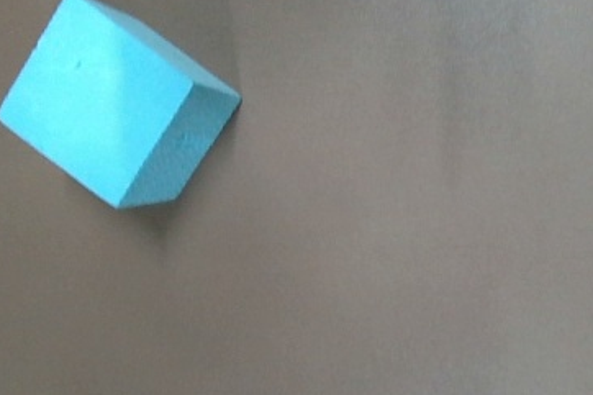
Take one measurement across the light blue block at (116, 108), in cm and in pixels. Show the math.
True size ≈ 8.0 cm
Edge pixels: (33, 52), (199, 163)
Apparent size = √((199 - 33)² + (163 - 52)²) = 200 px
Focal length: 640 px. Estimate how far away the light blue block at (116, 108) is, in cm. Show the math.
Distance from the camera = focal length × true size / apparent size = 640 × 8.0 / 200 = 25.6 cm
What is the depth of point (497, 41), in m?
0.28
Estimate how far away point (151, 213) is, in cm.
30.7
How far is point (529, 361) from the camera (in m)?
0.29
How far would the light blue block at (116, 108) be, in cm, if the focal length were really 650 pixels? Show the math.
Distance from the camera = focal length × true size / apparent size = 650 × 8.0 / 200 = 26.0 cm
